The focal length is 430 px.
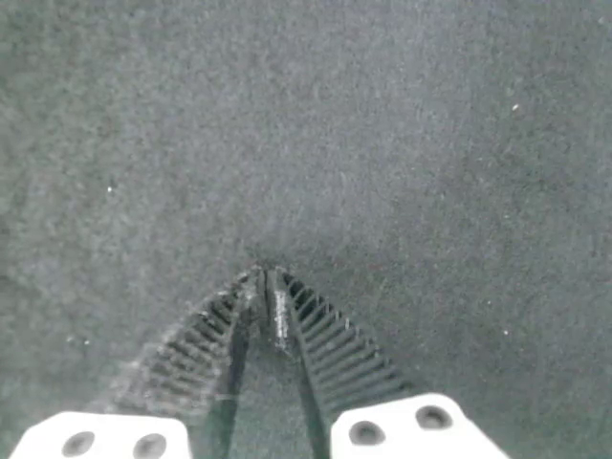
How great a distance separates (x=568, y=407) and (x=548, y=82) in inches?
4.07

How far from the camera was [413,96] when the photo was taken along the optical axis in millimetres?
125

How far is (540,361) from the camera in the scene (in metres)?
0.138

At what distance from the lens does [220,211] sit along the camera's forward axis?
12.1 cm

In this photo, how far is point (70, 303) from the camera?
0.387ft

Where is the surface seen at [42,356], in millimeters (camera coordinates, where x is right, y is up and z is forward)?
(-70, -36, 118)

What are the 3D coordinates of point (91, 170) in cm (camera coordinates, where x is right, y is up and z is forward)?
(-5.6, 1.4, 11.6)

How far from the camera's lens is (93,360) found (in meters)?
0.120

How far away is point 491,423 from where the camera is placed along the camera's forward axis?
0.138 meters

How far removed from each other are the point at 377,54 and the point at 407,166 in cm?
3.3

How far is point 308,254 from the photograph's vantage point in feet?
0.412

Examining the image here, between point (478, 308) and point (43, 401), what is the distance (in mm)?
128

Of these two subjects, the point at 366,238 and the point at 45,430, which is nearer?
the point at 45,430

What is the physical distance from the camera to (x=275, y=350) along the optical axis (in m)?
0.125

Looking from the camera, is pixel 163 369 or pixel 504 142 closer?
pixel 163 369

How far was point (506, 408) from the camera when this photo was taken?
5.44 inches

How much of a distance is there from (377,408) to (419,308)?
0.197 ft

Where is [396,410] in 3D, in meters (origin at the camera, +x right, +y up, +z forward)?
(0.017, -0.033, 0.076)

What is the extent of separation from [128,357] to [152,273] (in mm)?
24

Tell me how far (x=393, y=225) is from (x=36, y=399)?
0.363 feet
